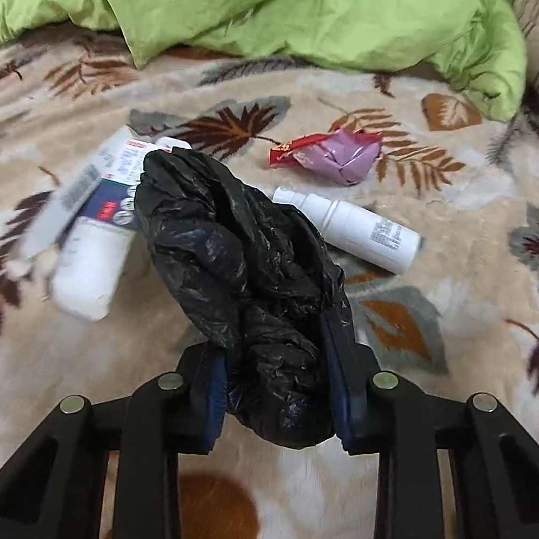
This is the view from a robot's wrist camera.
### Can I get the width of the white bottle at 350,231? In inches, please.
1.1 inches

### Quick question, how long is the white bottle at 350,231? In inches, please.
4.0 inches

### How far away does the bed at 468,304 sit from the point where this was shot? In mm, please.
200 millimetres

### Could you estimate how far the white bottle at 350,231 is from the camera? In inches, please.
7.9 inches

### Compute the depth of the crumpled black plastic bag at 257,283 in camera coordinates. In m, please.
0.107 metres

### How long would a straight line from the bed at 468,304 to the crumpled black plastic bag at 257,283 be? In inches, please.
6.7 inches

